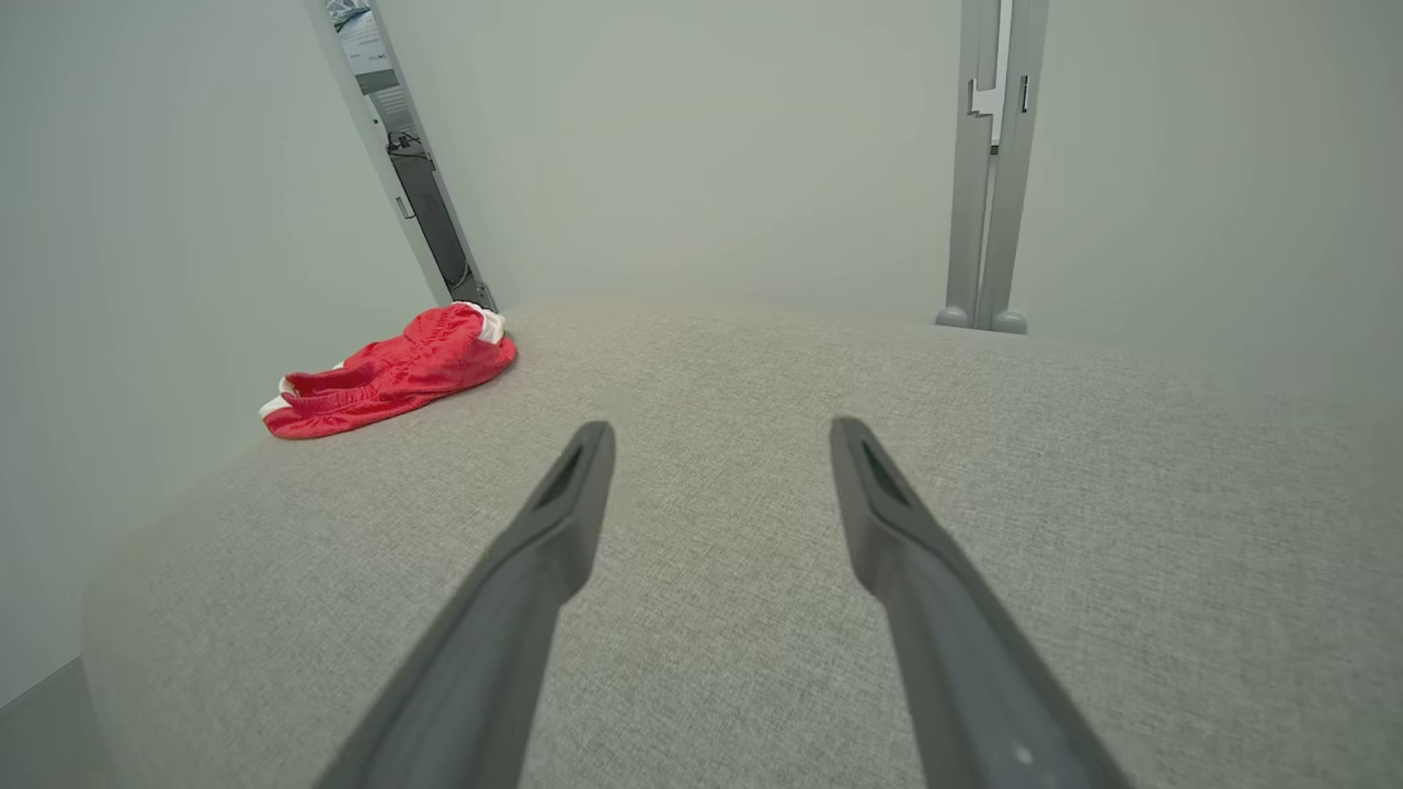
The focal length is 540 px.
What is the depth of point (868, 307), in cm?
76.7
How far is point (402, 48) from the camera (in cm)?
97.2
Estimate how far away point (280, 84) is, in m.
0.723
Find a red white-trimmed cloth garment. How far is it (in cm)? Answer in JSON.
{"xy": [451, 352], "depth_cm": 41.5}
